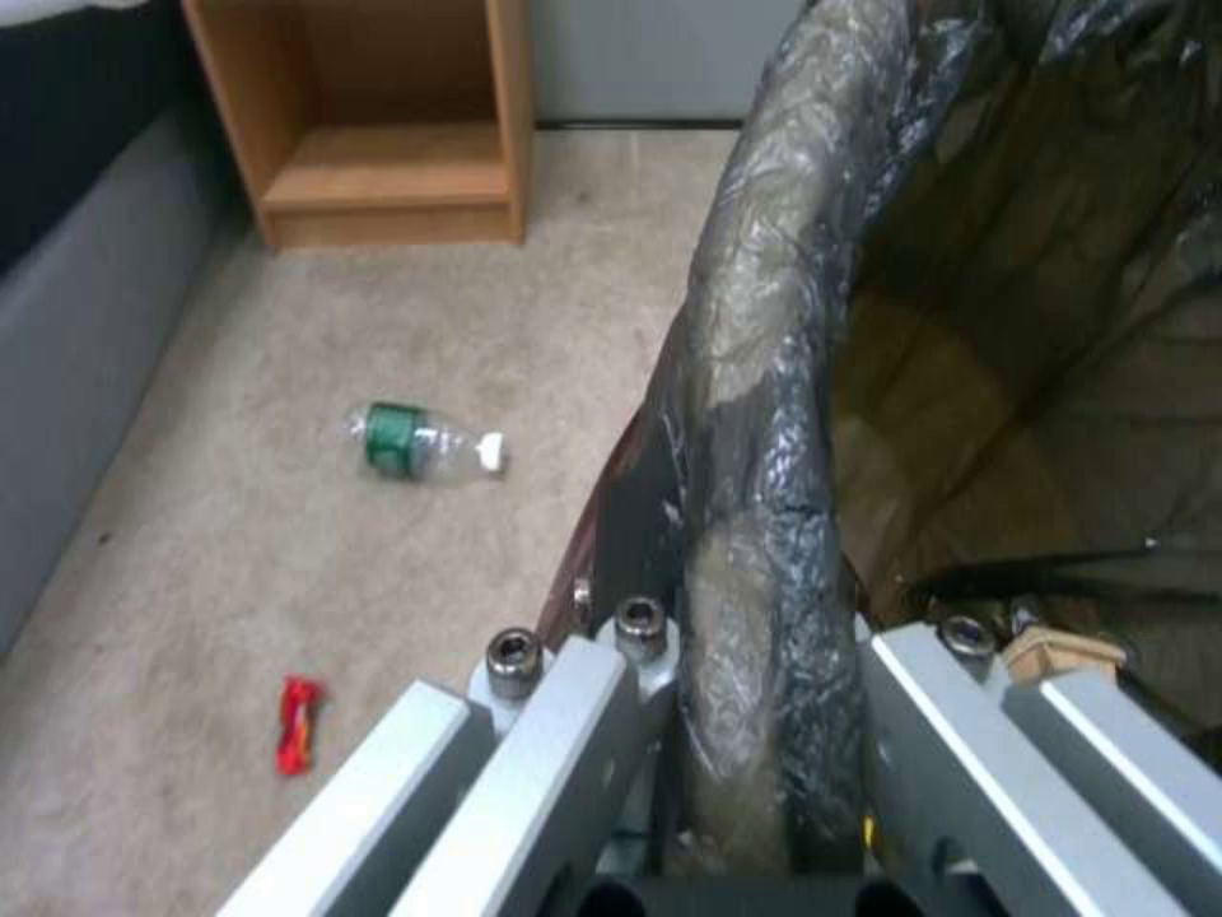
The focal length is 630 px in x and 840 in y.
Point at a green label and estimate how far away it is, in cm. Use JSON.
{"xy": [392, 441], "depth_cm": 66.4}
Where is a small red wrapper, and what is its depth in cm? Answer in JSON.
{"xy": [297, 725], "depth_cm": 53.1}
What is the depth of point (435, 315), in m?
0.86
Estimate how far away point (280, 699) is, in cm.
54.1
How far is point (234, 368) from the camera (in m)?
0.80
